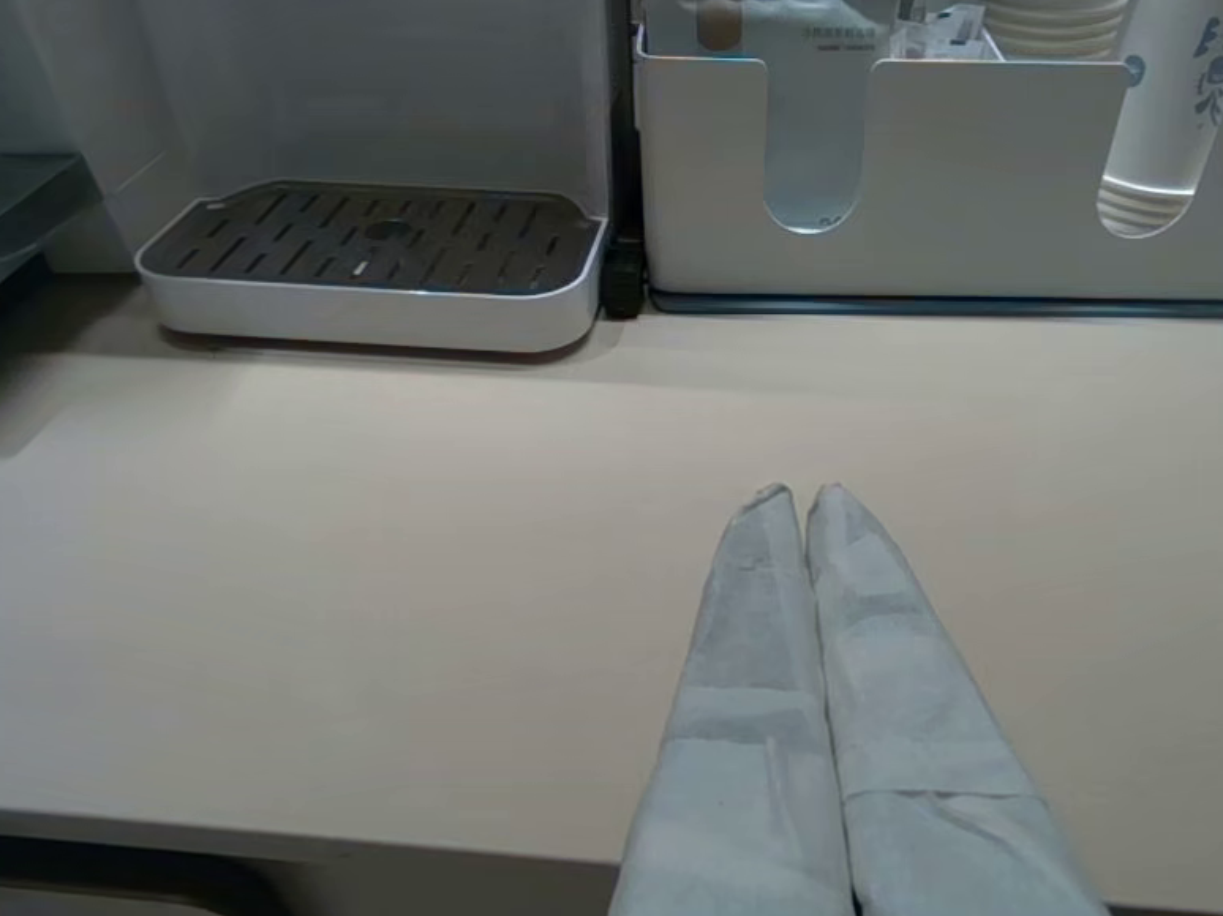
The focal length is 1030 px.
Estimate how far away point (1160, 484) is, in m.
0.375
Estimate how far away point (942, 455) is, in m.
0.386
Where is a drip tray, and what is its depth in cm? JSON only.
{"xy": [449, 269], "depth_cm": 42.3}
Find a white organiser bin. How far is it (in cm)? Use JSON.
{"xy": [975, 225], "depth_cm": 43.5}
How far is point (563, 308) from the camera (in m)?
0.415
